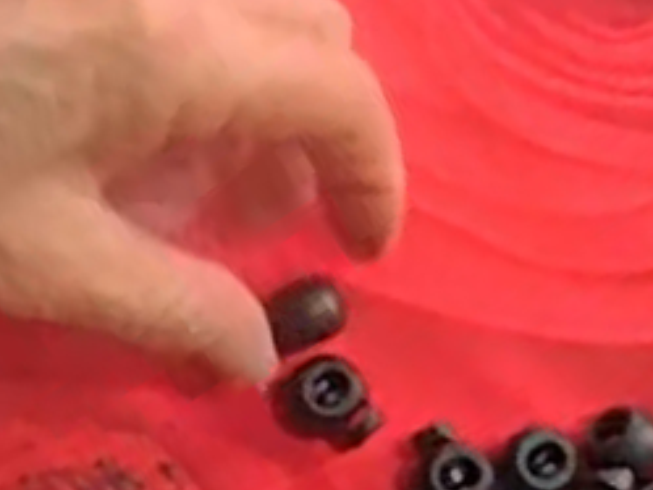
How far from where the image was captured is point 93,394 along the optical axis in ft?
1.087

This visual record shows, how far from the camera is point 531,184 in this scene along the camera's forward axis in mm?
348

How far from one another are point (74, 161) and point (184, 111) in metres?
0.020

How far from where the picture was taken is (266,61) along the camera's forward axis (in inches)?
11.13

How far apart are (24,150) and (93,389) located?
7.9 centimetres

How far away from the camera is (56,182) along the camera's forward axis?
27.3 cm

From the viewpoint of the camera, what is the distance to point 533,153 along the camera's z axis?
0.352 meters

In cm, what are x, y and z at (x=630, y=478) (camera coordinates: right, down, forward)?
(5.8, 4.5, 31.8)

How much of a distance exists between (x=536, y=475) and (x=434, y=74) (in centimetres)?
9.1

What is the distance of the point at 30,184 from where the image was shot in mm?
271

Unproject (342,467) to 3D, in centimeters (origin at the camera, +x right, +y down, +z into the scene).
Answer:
(0.3, 4.5, 32.9)

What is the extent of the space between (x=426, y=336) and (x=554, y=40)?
0.242ft

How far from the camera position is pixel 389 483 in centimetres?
32.7

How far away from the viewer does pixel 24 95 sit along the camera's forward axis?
264mm

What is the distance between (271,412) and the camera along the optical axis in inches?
13.08

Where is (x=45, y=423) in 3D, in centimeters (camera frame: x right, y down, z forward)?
(-5.7, 3.6, 32.9)
